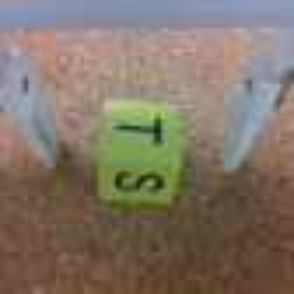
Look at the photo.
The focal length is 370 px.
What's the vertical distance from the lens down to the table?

15.5 cm

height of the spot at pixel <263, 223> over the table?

0.0 cm

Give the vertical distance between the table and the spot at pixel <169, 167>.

3.1 cm

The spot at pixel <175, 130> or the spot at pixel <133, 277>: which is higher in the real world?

the spot at pixel <175, 130>

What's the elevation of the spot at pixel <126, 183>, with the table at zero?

1.6 cm

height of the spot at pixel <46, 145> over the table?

1.6 cm

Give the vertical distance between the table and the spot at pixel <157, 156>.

3.3 cm

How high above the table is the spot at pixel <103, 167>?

2.7 cm

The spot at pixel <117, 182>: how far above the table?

1.6 cm

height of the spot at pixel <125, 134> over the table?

3.3 cm

